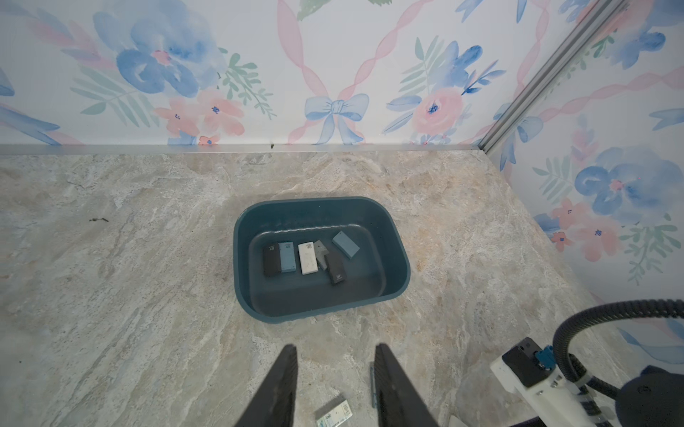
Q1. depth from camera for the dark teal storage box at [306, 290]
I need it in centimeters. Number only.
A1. 36.5

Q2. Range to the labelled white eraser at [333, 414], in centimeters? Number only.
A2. 28.8

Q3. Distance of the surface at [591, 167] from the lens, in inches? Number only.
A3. 21.2

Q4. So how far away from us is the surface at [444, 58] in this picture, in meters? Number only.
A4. 0.497

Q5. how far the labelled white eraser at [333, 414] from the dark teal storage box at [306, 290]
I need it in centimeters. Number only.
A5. 14.6

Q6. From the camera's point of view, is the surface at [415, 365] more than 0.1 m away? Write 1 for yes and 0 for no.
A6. 1

